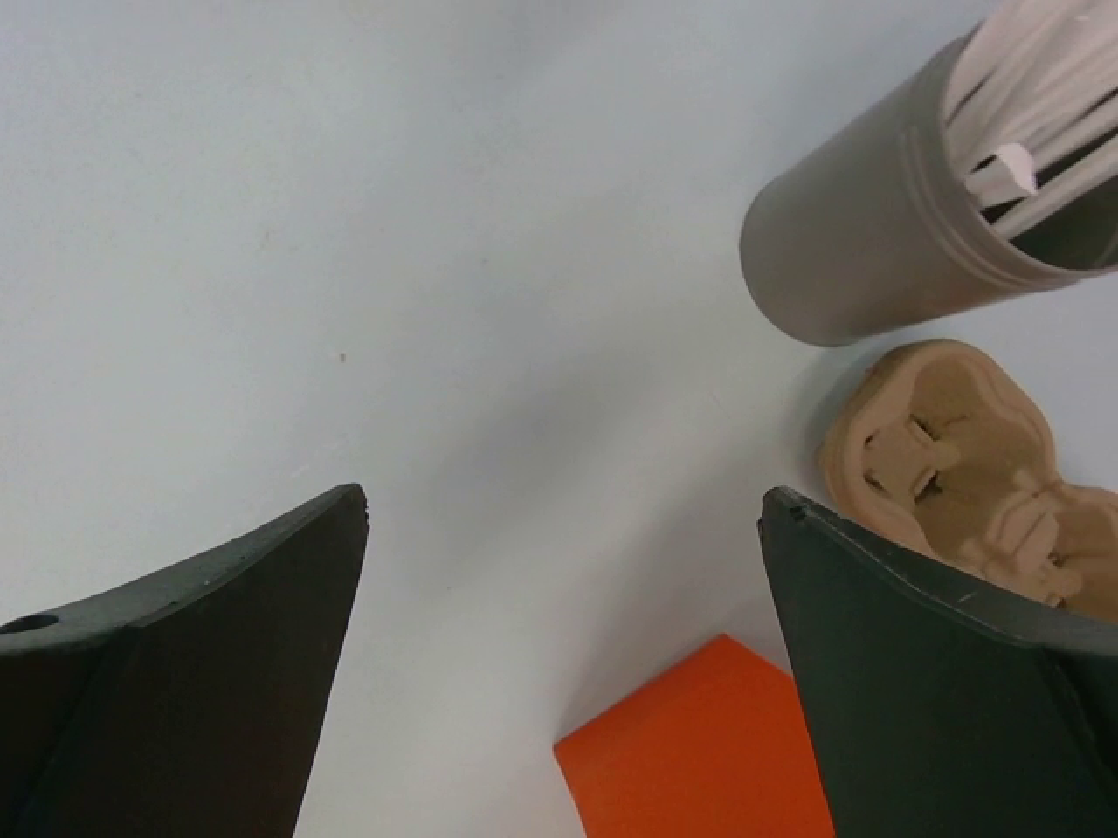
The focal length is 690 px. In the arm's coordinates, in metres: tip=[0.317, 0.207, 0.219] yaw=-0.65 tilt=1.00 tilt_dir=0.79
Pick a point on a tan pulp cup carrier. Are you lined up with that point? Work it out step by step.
Tan pulp cup carrier: pixel (970, 473)
Going straight down, the gripper lands at: (488, 495)
Error right in the picture ≈ 0.253 m
Error up in the picture ≈ 0.009 m
Picture right, in the arm's axes = (cos(yaw), sin(yaw)) = (cos(-0.65), sin(-0.65)) = (0.796, -0.605)
Picture up, in the arm's axes = (-sin(yaw), cos(yaw)) = (0.605, 0.796)
Move = error right × picture right + error up × picture up = 0.253 × (0.796, -0.605) + 0.009 × (0.605, 0.796) = (0.207, -0.146) m
New position = tip + move = (0.317, 0.207) + (0.207, -0.146) = (0.524, 0.061) m
Distance to move = √(0.207² + (-0.146)²) = 0.253 m
Lined up (within 0.02 m)? 0.253 ≥ 0.02, so no
